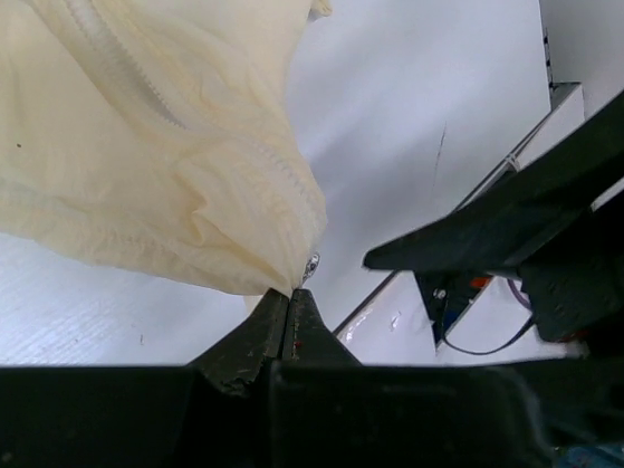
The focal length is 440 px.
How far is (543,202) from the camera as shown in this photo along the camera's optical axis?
0.163 m

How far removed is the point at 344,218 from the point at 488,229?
0.189 m

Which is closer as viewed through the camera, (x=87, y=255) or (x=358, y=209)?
(x=87, y=255)

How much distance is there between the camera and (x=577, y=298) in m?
0.175

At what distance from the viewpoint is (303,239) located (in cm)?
17.4

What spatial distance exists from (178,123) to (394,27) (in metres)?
0.219

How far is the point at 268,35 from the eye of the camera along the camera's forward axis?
271 millimetres

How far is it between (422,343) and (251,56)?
33.0 centimetres

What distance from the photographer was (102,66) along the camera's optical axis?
8.60 inches

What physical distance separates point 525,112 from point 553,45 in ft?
0.499

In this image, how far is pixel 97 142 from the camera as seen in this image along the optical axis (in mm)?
221

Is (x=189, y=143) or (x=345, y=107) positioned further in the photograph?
(x=345, y=107)

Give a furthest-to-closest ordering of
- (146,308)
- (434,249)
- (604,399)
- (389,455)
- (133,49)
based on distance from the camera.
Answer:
1. (146,308)
2. (133,49)
3. (434,249)
4. (604,399)
5. (389,455)

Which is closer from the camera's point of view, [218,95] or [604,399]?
[604,399]

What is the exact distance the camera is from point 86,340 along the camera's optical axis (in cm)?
24.6

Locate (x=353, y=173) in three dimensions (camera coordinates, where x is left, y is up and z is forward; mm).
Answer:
(-33, 49, 358)

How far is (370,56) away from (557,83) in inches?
15.36

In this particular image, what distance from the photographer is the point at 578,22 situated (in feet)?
1.830

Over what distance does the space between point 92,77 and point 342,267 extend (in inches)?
8.96

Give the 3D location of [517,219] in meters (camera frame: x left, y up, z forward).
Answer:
(-0.080, 0.006, 0.172)

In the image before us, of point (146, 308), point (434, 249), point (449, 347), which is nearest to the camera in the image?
point (434, 249)

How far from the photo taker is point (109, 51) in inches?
8.59

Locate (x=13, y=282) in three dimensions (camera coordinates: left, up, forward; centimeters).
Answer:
(15.2, -2.4, 22.0)
